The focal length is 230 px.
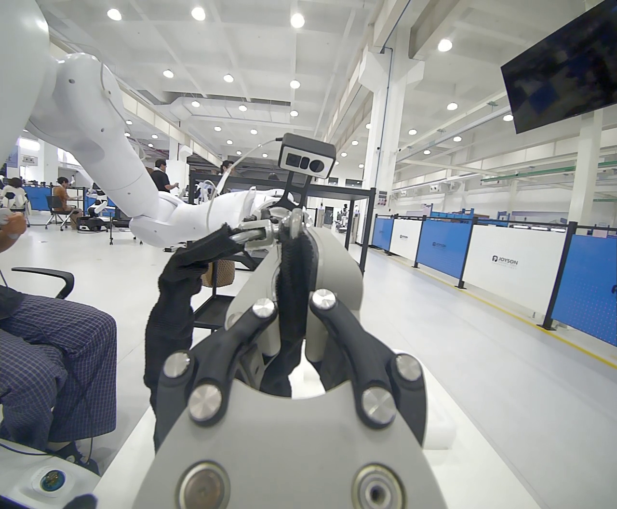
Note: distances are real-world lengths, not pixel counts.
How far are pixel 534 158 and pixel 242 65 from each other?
623.5 cm

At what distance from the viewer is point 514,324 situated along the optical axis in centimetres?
245.8

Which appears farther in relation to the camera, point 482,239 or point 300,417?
point 482,239

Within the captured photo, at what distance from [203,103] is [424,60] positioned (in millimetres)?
5282

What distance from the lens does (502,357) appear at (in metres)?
1.768

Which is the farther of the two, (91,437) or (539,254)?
(539,254)

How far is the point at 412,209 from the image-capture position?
6306mm

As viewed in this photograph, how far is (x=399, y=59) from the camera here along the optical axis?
13.435 ft

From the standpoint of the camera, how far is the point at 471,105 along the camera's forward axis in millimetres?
4698

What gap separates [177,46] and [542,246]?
261.84 inches

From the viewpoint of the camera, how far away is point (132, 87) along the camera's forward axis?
5.223 metres

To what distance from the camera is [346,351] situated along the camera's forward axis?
0.231 feet

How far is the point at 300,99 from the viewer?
5.869 meters

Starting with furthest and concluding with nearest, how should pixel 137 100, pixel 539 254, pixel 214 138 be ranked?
pixel 214 138, pixel 137 100, pixel 539 254

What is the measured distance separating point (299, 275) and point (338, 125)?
684.4 cm

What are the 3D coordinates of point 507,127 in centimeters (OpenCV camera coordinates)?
(439.5, -245.8, 442.4)

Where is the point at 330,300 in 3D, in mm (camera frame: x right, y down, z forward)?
(12, 19, 83)
